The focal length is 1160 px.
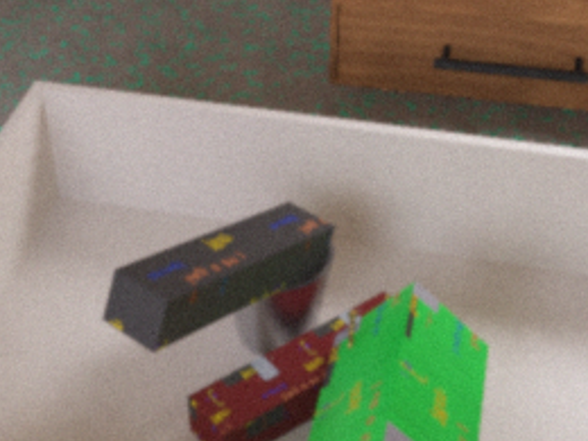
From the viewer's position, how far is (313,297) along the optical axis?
0.853 m

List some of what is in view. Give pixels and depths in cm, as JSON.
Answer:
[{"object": "box", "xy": [396, 433], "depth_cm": 69.2}]

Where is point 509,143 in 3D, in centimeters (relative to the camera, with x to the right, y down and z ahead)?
(16.7, -5.9, 91.1)

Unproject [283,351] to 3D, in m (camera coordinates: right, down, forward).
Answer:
(-0.008, 0.096, 0.847)

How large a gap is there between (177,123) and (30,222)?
0.155 metres

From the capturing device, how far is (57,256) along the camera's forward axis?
0.982 metres

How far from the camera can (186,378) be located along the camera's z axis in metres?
0.876

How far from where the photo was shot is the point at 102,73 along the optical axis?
120.6 centimetres

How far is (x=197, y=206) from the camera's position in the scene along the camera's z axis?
1.015 metres

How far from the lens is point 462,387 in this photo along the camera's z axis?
2.522 feet

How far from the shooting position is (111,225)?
1014 millimetres

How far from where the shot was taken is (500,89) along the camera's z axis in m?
1.145
